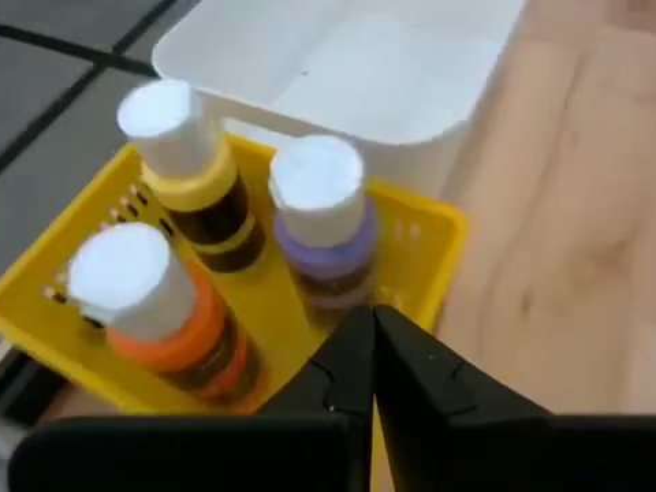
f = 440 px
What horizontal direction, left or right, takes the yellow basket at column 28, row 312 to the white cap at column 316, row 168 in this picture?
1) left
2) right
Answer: 2
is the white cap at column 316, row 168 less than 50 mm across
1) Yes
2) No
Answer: 1
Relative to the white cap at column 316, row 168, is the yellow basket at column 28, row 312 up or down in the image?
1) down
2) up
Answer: 1
